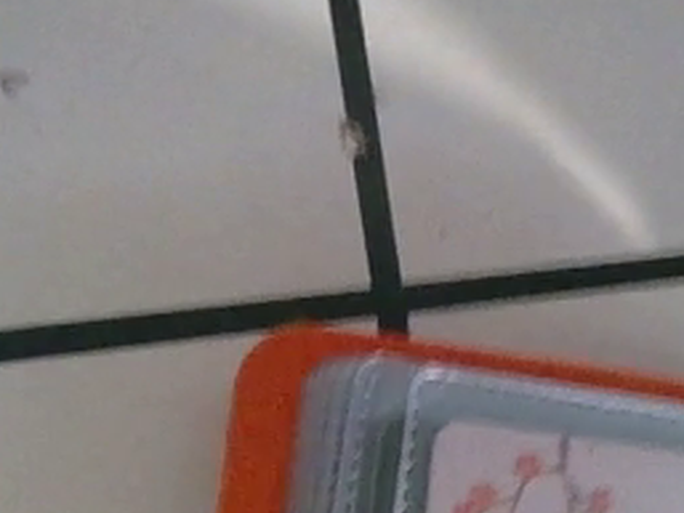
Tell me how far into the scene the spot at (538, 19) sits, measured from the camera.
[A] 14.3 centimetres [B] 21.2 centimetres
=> A
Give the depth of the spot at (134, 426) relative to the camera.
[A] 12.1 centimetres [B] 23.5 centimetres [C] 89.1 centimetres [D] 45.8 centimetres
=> A
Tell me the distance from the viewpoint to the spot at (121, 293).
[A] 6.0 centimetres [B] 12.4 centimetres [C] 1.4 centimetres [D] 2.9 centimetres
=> B
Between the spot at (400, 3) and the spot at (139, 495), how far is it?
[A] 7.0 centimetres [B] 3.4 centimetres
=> A
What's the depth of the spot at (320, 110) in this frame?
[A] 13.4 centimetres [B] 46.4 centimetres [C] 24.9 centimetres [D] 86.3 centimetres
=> A
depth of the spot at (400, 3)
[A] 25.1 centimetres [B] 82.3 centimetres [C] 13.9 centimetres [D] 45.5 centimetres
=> C
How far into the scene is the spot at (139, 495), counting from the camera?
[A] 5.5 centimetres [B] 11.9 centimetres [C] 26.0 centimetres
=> B
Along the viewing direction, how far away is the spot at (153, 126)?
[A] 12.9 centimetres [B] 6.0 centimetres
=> A
